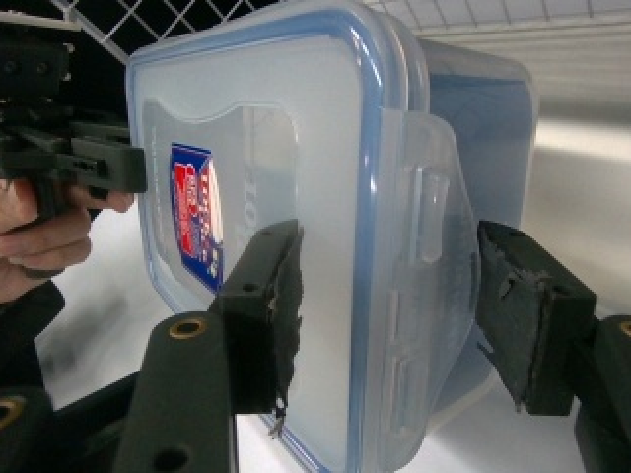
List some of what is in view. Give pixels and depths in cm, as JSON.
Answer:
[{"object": "container", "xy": [322, 148], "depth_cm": 9.0}]

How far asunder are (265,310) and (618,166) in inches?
7.19

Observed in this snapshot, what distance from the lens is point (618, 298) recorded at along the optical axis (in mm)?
153

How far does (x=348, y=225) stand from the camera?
8.6 centimetres

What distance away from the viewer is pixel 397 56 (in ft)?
0.246

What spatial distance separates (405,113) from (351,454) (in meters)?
0.072

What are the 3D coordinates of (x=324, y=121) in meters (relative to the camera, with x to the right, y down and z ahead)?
(0.002, -0.024, 0.088)

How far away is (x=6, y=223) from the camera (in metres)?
0.263

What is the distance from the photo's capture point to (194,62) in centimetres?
15.7

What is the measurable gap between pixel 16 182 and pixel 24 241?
0.043m

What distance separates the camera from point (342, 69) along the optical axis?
0.082 m

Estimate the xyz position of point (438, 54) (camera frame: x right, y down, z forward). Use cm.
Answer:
(2.7, -4.0, 9.2)

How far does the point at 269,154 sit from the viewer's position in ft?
0.366

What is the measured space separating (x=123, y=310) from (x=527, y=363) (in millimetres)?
388

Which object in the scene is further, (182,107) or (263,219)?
(182,107)

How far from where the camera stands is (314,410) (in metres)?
0.105

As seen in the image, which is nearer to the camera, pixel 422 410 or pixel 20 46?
pixel 422 410

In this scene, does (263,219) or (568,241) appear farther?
(568,241)
